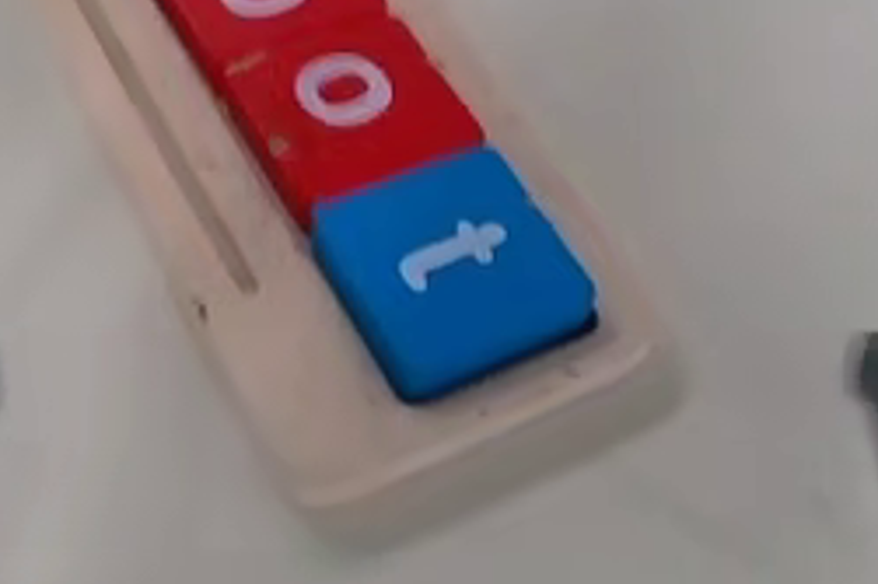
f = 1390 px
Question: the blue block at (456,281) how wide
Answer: ~3.1 cm

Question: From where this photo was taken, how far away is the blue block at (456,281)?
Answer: ~19.1 cm

